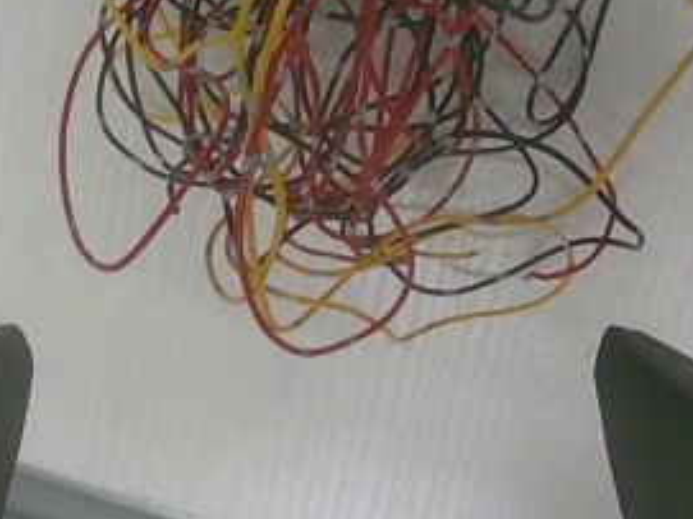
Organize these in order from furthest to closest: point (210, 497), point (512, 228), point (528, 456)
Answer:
point (210, 497) > point (528, 456) > point (512, 228)

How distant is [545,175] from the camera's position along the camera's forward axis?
24.1 cm

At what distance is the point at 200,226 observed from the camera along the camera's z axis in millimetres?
267

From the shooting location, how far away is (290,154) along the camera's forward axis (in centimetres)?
20.5

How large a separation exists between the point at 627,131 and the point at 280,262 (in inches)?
3.71

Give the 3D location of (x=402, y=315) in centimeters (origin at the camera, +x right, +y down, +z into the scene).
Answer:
(1.5, 1.4, 26.4)

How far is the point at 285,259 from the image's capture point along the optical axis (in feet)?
0.86

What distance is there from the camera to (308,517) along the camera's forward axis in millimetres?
294

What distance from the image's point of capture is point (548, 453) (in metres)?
0.27

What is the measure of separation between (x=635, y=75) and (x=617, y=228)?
0.04m

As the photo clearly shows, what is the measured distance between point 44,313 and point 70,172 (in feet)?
0.15

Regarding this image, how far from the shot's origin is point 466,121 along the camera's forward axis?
22.0 cm

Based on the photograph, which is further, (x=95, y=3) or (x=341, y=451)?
(x=341, y=451)

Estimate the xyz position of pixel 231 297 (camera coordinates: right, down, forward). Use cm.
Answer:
(-3.2, 1.0, 27.3)

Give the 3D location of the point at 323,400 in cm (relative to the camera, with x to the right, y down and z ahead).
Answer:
(-0.7, 3.9, 27.9)

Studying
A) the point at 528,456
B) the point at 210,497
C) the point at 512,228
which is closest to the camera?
the point at 512,228

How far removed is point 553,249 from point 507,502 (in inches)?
3.07

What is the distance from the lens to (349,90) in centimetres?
19.8

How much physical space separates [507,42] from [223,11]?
0.218 ft

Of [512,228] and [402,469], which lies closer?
[512,228]

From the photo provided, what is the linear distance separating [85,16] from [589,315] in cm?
15.0

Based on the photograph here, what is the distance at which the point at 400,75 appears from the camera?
19.8 centimetres

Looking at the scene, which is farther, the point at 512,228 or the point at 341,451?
the point at 341,451
